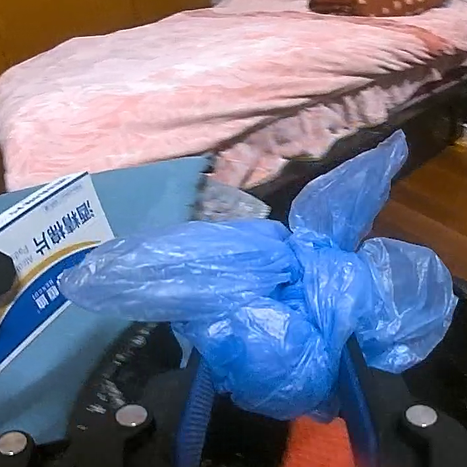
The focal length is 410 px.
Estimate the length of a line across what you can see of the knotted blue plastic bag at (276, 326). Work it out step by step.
Real span ≈ 6.3 cm
Endpoints: (236, 221), (309, 413)
Apparent span = √((309 - 236)² + (413 - 221)²) = 205 px
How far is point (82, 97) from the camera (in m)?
0.778
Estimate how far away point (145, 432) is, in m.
0.072
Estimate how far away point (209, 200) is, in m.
0.584
